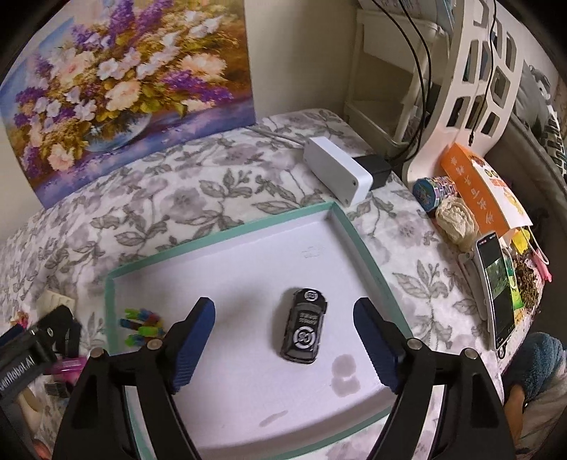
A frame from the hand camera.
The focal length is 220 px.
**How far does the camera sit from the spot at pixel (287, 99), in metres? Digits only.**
0.419

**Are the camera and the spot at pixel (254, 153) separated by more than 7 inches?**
yes

